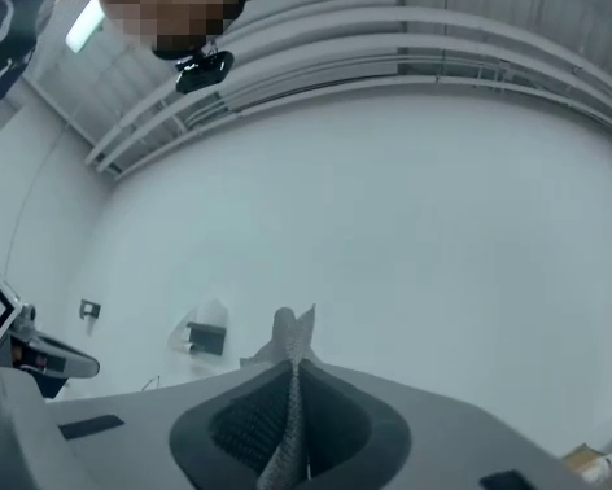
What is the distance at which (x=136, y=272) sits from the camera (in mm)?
988

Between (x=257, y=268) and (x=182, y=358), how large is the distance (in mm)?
503

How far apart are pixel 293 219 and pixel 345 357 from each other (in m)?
0.549

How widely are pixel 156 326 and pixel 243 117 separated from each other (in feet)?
5.012

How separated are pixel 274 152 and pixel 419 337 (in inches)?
44.46

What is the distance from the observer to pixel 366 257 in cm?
64.7

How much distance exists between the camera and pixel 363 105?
1.114 m

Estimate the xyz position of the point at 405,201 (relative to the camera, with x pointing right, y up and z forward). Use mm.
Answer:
(378, 169, 708)

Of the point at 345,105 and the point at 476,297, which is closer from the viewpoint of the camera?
the point at 476,297

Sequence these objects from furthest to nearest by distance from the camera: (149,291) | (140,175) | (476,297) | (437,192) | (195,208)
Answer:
(140,175)
(195,208)
(149,291)
(437,192)
(476,297)

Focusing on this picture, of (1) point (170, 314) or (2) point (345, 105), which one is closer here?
(1) point (170, 314)

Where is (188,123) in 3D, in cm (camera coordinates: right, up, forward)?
(-100.0, 107.7, 141.5)

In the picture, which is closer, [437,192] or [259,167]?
[437,192]

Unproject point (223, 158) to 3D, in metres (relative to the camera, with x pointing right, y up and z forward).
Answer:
(-0.557, 0.601, 1.238)

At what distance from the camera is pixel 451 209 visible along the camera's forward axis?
639 mm

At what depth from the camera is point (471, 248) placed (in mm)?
551

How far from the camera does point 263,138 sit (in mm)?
1214

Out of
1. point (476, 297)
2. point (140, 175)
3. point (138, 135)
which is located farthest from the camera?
point (140, 175)

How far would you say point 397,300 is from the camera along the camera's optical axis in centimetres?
55.1

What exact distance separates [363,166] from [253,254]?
622mm

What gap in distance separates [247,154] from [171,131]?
4.094ft

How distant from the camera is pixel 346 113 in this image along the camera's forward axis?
110.9 cm

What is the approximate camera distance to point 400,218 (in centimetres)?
68.1
